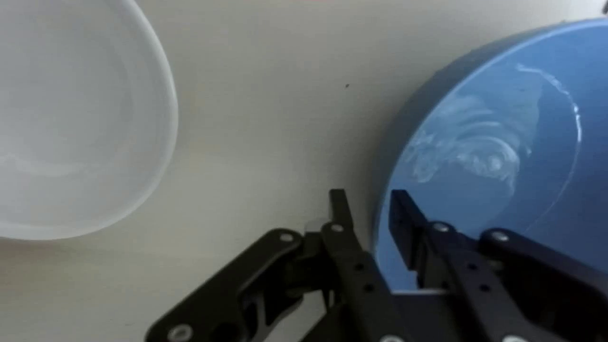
Comparing how far the surface at (394, 204) and the surface at (223, 232) are from the camera, the nearer is the surface at (394, 204).
Measured from the camera, the surface at (64, 102) is 6.7 inches away.
From the look of it, the surface at (422, 59) is 7.4 inches from the camera.
The Euclidean distance from the surface at (394, 204) to the surface at (422, 59) measures 3.2 inches.
